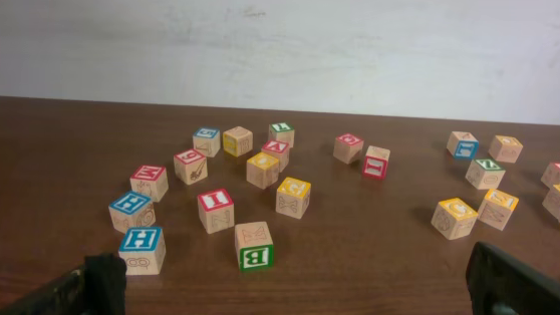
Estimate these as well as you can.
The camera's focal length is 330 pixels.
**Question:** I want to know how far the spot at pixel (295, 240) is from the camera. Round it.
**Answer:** Approx. 34 cm.

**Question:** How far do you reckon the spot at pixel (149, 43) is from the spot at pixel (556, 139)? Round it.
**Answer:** Approx. 76 cm.

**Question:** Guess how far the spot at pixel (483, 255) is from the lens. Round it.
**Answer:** Approx. 9 cm.

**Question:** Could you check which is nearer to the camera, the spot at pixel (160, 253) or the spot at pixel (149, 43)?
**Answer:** The spot at pixel (160, 253).

